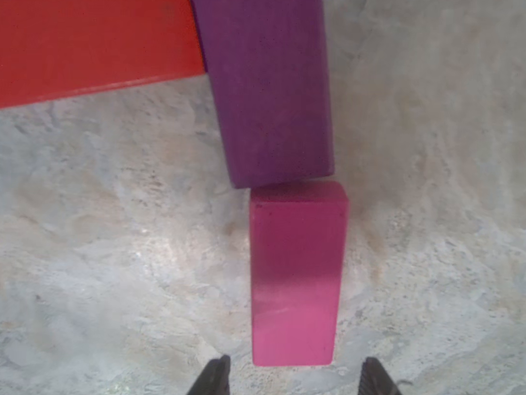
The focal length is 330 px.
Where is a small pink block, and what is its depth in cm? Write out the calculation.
Pixel: (298, 214)
Endpoints: (251, 274), (341, 272)
Apparent span = √((341 - 251)² + (274 - 272)²) = 90 px
True span ≈ 2.7 cm
Depth = focal length × true span / apparent span = 330 × 2.7 / 90 = 9.9 cm
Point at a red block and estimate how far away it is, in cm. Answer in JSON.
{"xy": [61, 15], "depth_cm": 7.3}
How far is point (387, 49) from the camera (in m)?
0.094
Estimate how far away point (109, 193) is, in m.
0.106
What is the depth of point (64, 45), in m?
0.075
